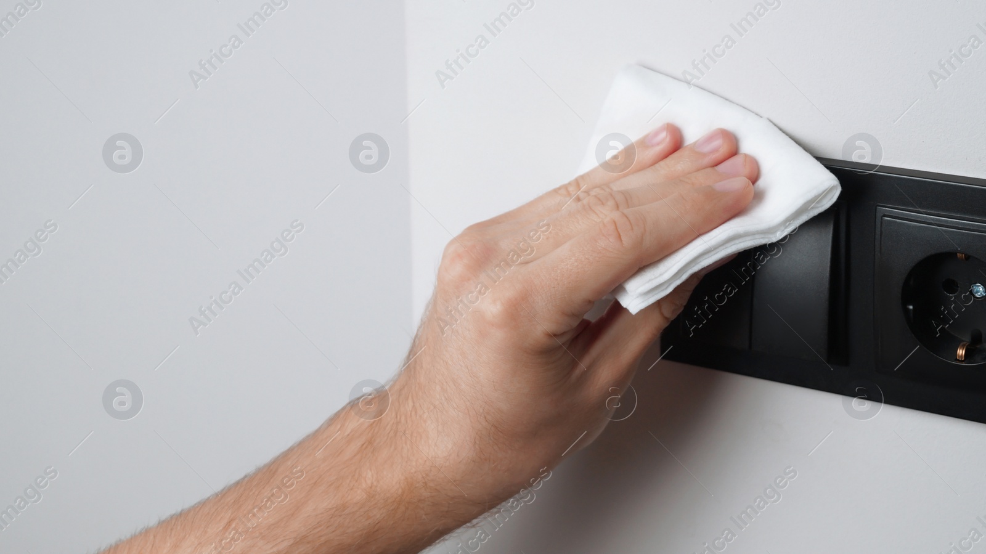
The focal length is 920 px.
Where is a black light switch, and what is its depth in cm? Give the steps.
Pixel: (795, 293)
Endpoints: (783, 354), (813, 218)
Apparent size = sqrt((813 - 783)^2 + (354 - 218)^2) = 139 px
Real size: about 5.5 cm
Depth = focal length * real size / apparent size = 920 * 5.5 / 139 = 36.4 cm
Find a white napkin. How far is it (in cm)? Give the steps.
Pixel: (754, 137)
Endpoints: (614, 84), (782, 238)
Apparent size = sqrt((782 - 614)^2 + (238 - 84)^2) = 228 px
Real size: about 8.3 cm
Depth = focal length * real size / apparent size = 920 * 8.3 / 228 = 33.5 cm
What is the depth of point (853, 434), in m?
0.377
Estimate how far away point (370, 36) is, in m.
0.475
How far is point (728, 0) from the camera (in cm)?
34.6
